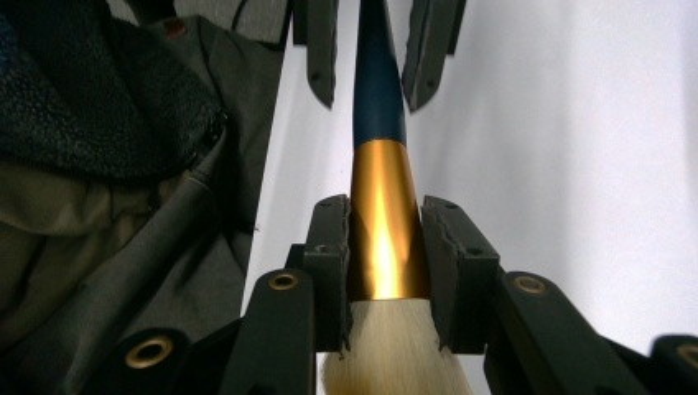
Input: Tell me how far into the scene the spot at column 293, row 125 sits, measured from the camera.
Output: 21.5cm
Input: Depth estimate for the spot at column 591, row 124, please.
Output: 21.9cm
Input: From the camera, how far is the spot at column 596, row 50?
Output: 23.0cm
Input: What is the true 3D distance from the spot at column 283, row 130 to the spot at column 563, row 283?
Output: 18.3cm
